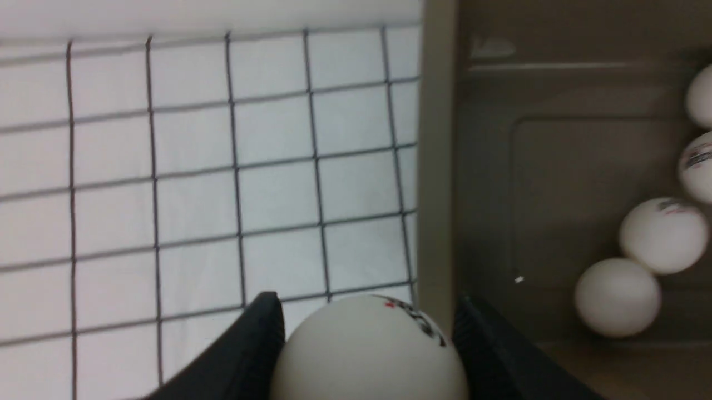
**How far is the point at (70, 28) from me, looking through this camera? Reply in plain English.**
I'd say 29.3 cm.

**Kindly provide the distance between the point at (70, 28) and the point at (681, 76). Reply in plain English.**
Best guess: 36.2 cm.

**Looking at this photo, what's the depth of the point at (631, 166)? Reply in plain English.**
Roughly 29.1 cm.

**does the point at (193, 73) exceed 72 cm in distance from the camera
(Y/N)**
N.

**What distance is the point at (111, 206) from the camera at? Reply in plain English.**
28.1 cm or so.

**Could you tell me how far apart the point at (111, 206) and the point at (193, 73) really are? Reply in plain English.**
Approximately 8.9 cm.

